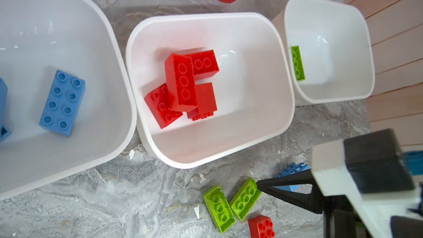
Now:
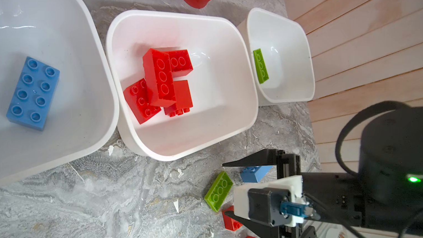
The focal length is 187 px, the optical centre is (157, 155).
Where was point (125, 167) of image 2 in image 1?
[145, 171]
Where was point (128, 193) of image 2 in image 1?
[147, 197]
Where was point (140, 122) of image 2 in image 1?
[161, 127]
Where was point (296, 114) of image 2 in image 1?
[348, 113]
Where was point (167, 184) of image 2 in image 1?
[188, 189]
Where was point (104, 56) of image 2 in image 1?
[123, 66]
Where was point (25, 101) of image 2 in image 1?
[55, 111]
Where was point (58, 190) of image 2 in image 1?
[82, 191]
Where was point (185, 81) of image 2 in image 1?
[210, 84]
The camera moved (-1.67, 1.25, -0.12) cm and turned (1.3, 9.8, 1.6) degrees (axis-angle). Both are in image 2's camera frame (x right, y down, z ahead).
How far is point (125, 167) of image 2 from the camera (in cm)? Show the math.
Same point in image 1: (145, 171)
Lens distortion: small
Without the rotation = (145, 171) rotated by (-1.3, -9.8, -1.6) degrees = (113, 177)
Shift in x = 113 − 125 = -12 px
Pixels from centre = 113 − 157 = -44 px
Depth = (focal length × move right − pixels from centre × move ahead) / shift = (187 × (-1.67) − (-44) × (-0.12)) / (-12) = (-312.29 − 5.28) / (-12) = -317.57 / (-12) = 26.5 cm
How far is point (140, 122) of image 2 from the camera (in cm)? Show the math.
Same point in image 1: (161, 127)
Lens distortion: small
Without the rotation = (161, 127) rotated by (-1.3, -9.8, -1.6) degrees = (128, 131)
Shift in x = 128 − 140 = -12 px
Pixels from centre = 128 − 157 = -29 px
Depth = (focal length × move right − pixels from centre × move ahead) / shift = (187 × (-1.67) − (-29) × (-0.12)) / (-12) = (-312.29 − 3.48) / (-12) = -315.77 / (-12) = 26.3 cm
